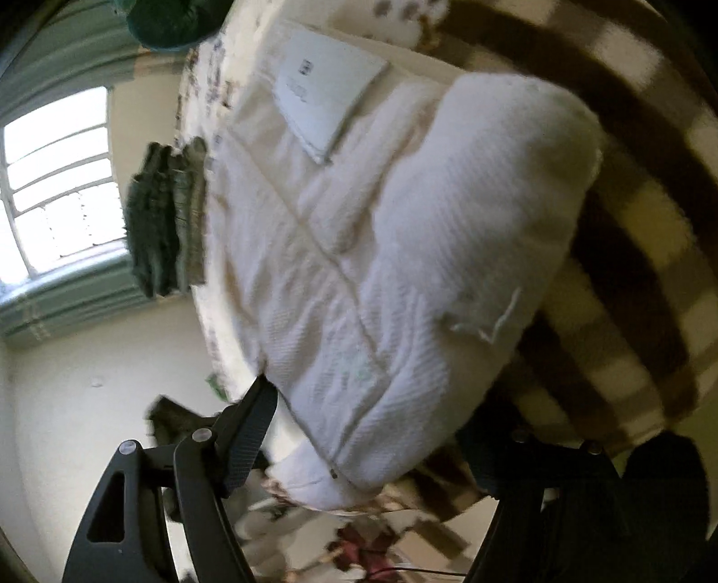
more distant: the spot at pixel x=188, y=317 or the spot at pixel x=201, y=115: The spot at pixel x=188, y=317.
the spot at pixel x=155, y=319 camera range: 208 cm.
estimated 3D distance, the spot at pixel x=188, y=317 to the spot at pixel x=203, y=380: 69 cm.
straight-line distance the spot at pixel x=155, y=319 to the spot at pixel x=159, y=365: 50 cm.
the spot at pixel x=203, y=380 camera depth: 188 cm.
